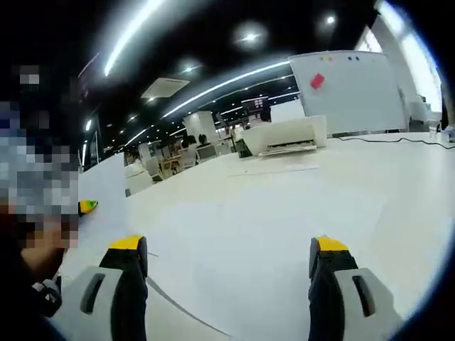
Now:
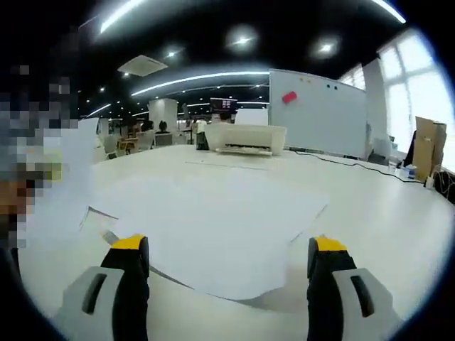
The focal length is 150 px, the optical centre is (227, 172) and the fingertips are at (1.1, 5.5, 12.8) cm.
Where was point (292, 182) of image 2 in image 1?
[343, 179]
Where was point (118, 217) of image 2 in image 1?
[158, 254]
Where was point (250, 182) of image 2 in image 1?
[299, 189]
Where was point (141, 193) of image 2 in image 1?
[182, 222]
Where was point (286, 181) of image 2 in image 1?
[336, 180]
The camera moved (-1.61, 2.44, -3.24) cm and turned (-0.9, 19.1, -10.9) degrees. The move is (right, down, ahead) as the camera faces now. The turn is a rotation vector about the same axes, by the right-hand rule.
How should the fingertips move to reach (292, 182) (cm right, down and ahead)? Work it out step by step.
In image 1: (343, 179)
Lens distortion: too large to triangulate
Depth ≈ 34.0 cm
Right of the camera ≈ 15.7 cm
Down from the camera ≈ 2.3 cm
Offset = (right, down, depth) - fingertips = (15.7, 2.3, 34.0) - (1.1, 5.5, 12.8) = (14.6, -3.2, 21.2) cm
Between the fingers? no
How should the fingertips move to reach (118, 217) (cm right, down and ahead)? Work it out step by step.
In image 1: (158, 254)
Lens distortion: too large to triangulate
Depth ≈ 16.7 cm
Right of the camera ≈ -15.9 cm
Down from the camera ≈ 6.5 cm
Offset = (right, down, depth) - fingertips = (-15.9, 6.5, 16.7) - (1.1, 5.5, 12.8) = (-17.0, 1.0, 3.9) cm
Between the fingers? no
